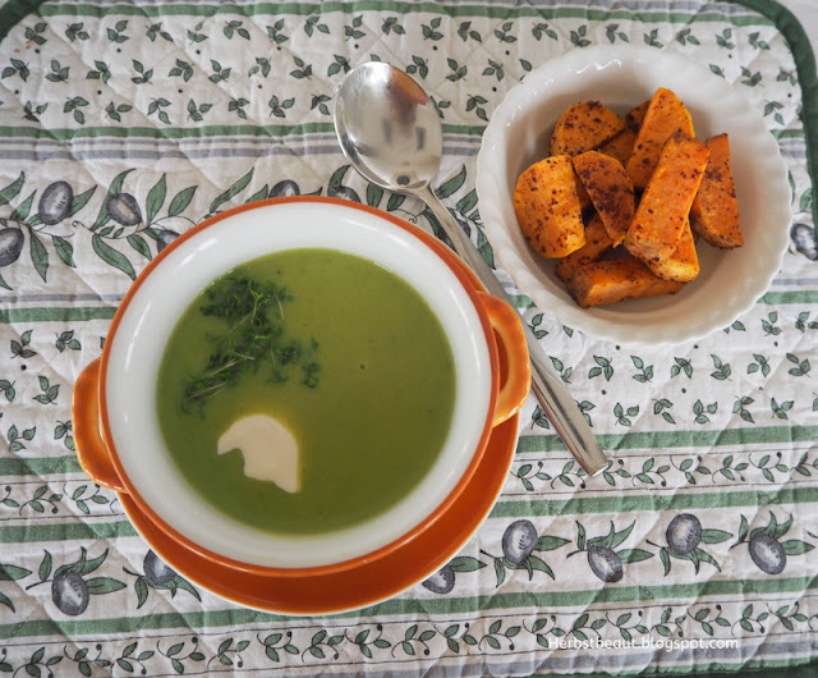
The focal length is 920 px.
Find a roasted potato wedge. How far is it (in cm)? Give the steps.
Location: (667, 200)
Edge pixels: (642, 260), (692, 140)
Apparent size = sqrt((692 - 642)**2 + (260 - 140)**2) = 130 px
Real size ~ 4.9 cm
Depth = focal length * real size / apparent size = 920 * 4.9 / 130 = 34.7 cm
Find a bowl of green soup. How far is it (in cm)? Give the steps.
Location: (299, 385)
Edge pixels: (77, 435), (522, 335)
Apparent size = sqrt((522 - 77)**2 + (435 - 335)**2) = 456 px
Real size ~ 16.6 cm
Depth = focal length * real size / apparent size = 920 * 16.6 / 456 = 33.5 cm
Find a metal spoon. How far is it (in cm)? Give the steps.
Location: (408, 165)
Edge pixels: (354, 69), (600, 468)
Apparent size = sqrt((600 - 354)**2 + (468 - 69)**2) = 469 px
Real size ~ 19.9 cm
Depth = focal length * real size / apparent size = 920 * 19.9 / 469 = 39.0 cm
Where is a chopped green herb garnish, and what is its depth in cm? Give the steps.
Location: (248, 338)
Edge pixels: (188, 411), (279, 287)
Apparent size = sqrt((279 - 188)**2 + (411 - 287)**2) = 154 px
Real size ~ 5.7 cm
Depth = focal length * real size / apparent size = 920 * 5.7 / 154 = 34.1 cm
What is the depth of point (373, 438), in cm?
33.9
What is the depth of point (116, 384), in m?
0.320
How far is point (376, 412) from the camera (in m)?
0.340
